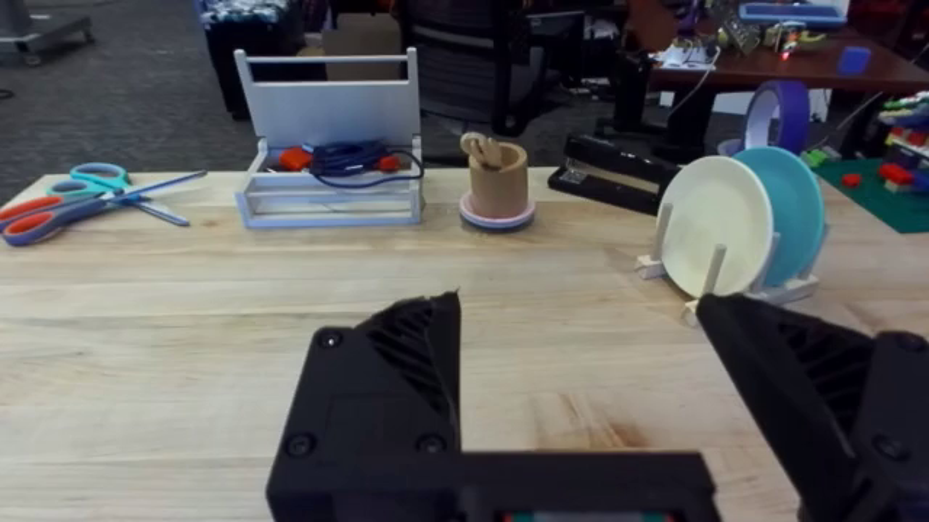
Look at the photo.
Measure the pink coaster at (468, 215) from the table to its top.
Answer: 0.019 meters
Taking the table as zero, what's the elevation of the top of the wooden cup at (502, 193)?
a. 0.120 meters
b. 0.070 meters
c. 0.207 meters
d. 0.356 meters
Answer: b
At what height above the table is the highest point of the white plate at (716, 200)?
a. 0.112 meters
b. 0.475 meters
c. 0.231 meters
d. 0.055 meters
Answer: a
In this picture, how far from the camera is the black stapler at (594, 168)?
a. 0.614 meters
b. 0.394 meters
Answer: a
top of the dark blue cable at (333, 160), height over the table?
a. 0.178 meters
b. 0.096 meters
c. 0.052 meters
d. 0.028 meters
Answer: c
